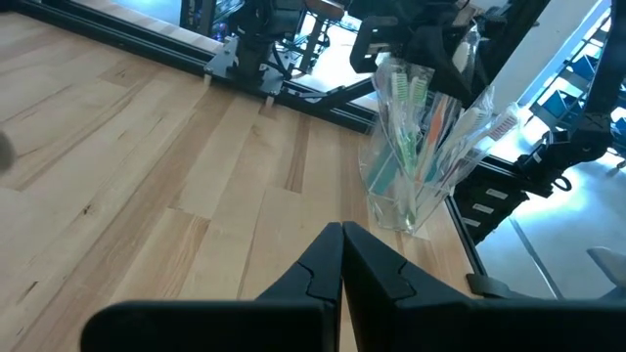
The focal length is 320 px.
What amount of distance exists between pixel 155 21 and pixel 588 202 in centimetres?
398.3

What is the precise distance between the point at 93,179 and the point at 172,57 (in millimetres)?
298

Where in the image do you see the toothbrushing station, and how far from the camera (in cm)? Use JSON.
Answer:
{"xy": [406, 186], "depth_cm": 36.9}

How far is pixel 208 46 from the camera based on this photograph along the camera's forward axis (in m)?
0.62

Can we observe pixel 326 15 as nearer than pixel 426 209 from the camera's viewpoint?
No

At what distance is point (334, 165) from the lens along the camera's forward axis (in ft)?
1.53

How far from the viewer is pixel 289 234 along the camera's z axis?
13.30 inches

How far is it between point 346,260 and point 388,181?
0.34 meters

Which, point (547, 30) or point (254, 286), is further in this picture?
point (547, 30)

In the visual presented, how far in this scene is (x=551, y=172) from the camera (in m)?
0.61

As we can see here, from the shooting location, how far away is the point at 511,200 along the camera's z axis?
0.64 metres

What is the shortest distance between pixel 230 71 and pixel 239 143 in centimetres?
16.2

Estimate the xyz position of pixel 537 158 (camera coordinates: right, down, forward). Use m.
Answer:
(0.443, -0.040, 0.625)

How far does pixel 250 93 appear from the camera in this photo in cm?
53.1

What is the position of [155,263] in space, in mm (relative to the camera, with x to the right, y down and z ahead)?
(-133, 71, 262)

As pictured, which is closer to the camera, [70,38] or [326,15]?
[70,38]

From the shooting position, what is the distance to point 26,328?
201 millimetres

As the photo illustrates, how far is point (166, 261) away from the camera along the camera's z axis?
0.874ft
